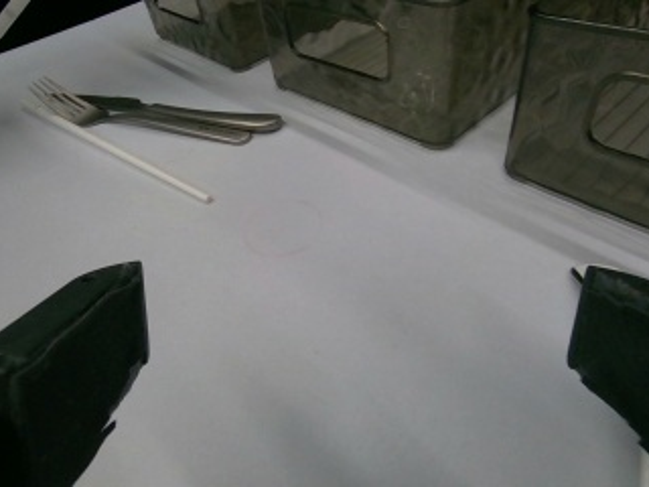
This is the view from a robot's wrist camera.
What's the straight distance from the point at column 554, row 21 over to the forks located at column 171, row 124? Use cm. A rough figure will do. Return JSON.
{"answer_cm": 23}
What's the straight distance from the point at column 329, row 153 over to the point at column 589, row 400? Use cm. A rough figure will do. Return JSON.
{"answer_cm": 17}
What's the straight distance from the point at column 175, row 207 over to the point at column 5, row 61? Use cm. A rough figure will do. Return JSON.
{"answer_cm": 38}
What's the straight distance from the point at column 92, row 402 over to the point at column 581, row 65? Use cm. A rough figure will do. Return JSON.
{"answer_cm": 19}
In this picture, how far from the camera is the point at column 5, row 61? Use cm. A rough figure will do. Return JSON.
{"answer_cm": 45}
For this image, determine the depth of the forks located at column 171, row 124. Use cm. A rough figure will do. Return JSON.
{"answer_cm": 30}
